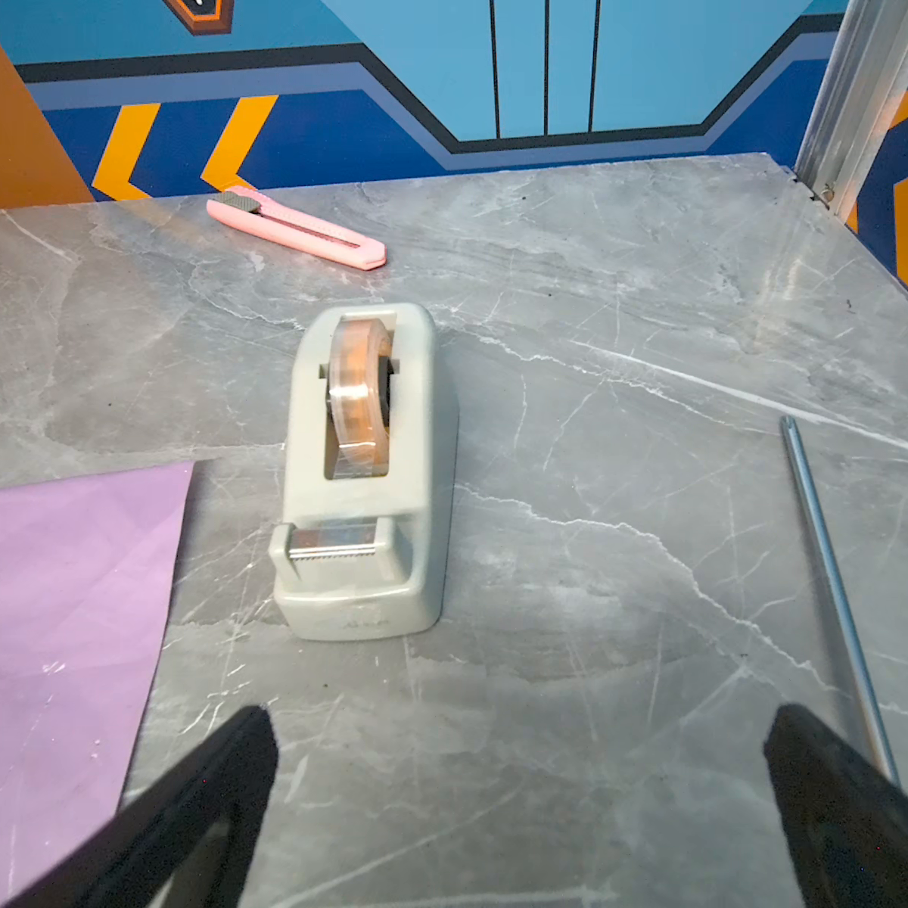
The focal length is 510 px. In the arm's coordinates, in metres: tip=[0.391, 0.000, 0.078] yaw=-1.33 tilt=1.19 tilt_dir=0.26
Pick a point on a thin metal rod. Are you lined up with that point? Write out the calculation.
Thin metal rod: pixel (833, 579)
Spot straight below the gripper: (524, 796)
Gap right in the picture ≈ 0.111 m
Gap up in the picture ≈ 0.058 m
Picture right, in the arm's axes = (cos(yaw), sin(yaw)) = (cos(-1.33), sin(-1.33)) = (0.238, -0.971)
Picture up, in the arm's axes = (-sin(yaw), cos(yaw)) = (0.971, 0.238)
Move = gap right · picture right + gap up · picture up = 0.111 · (0.238, -0.971) + 0.058 · (0.971, 0.238) = (0.083, -0.094) m
Goal = tip + move = (0.391, 0.000) + (0.083, -0.094) = (0.474, -0.094) m
Length of the move = √(0.083² + (-0.094)²) = 0.125 m
Lined up (within 0.02 m)? 0.125 ≥ 0.02, so no
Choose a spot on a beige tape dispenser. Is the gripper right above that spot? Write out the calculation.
Beige tape dispenser: pixel (363, 471)
Spot straight below the gripper: (524, 796)
Gap right in the picture ≈ -0.051 m
Gap up in the picture ≈ 0.082 m
Picture right, in the arm's axes = (cos(yaw), sin(yaw)) = (cos(-1.33), sin(-1.33)) = (0.238, -0.971)
Picture up, in the arm's axes = (-sin(yaw), cos(yaw)) = (0.971, 0.238)
Move = gap right · picture right + gap up · picture up = -0.051 · (0.238, -0.971) + 0.082 · (0.971, 0.238) = (0.067, 0.069) m
Goal = tip + move = (0.391, 0.000) + (0.067, 0.069) = (0.458, 0.069) m
Length of the move = √(0.067² + 0.069²) = 0.096 m
Lined up (within 0.02 m)? 0.096 ≥ 0.02, so no
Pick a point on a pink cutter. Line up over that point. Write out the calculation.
Pink cutter: pixel (295, 228)
Spot straight below the gripper: (524, 796)
Gap right in the picture ≈ -0.147 m
Gap up in the picture ≈ 0.300 m
Picture right, in the arm's axes = (cos(yaw), sin(yaw)) = (cos(-1.33), sin(-1.33)) = (0.238, -0.971)
Picture up, in the arm's axes = (-sin(yaw), cos(yaw)) = (0.971, 0.238)
Move = gap right · picture right + gap up · picture up = -0.147 · (0.238, -0.971) + 0.300 · (0.971, 0.238) = (0.256, 0.214) m
Goal = tip + move = (0.391, 0.000) + (0.256, 0.214) = (0.647, 0.214) m
Length of the move = √(0.256² + 0.214²) = 0.334 m
Lined up before moving (within 0.02 m)? 0.334 ≥ 0.02, so no
